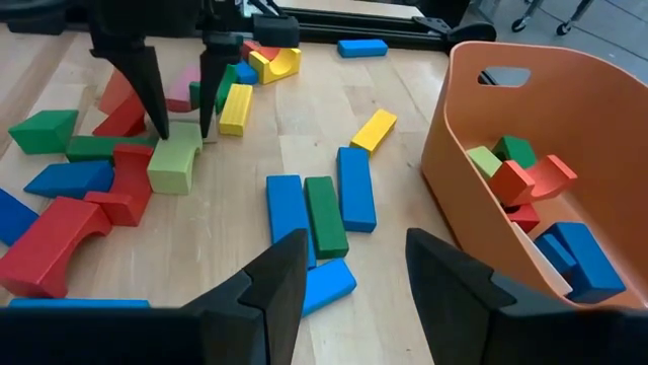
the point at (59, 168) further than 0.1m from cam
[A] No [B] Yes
B
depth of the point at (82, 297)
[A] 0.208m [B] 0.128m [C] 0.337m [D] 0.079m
A
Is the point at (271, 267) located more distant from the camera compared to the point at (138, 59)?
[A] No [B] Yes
A
